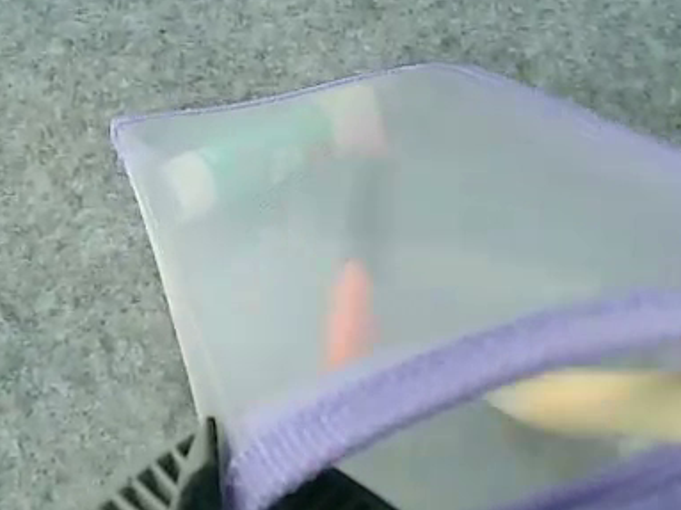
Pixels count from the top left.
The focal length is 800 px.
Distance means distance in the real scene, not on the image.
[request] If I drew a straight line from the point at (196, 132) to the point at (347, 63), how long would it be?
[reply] They're about 6.3 centimeters apart.
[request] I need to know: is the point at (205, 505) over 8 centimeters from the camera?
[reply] yes
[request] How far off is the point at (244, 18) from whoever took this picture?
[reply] Roughly 31.5 centimeters.
